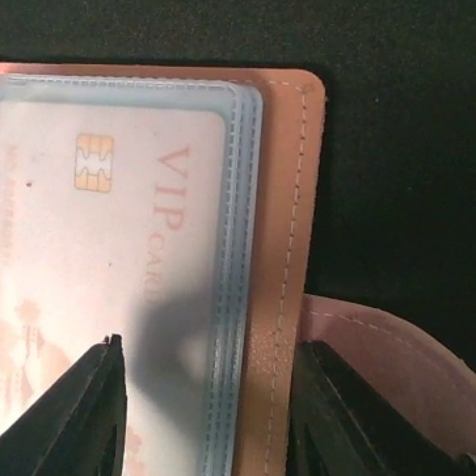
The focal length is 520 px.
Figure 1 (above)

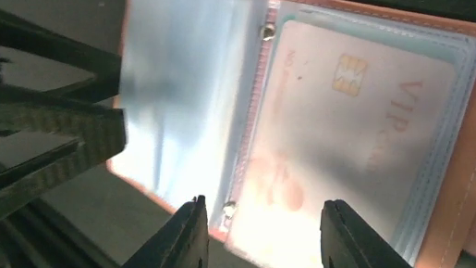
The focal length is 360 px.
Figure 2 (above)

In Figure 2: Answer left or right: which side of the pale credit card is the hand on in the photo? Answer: Left.
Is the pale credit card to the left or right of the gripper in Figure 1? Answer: Left.
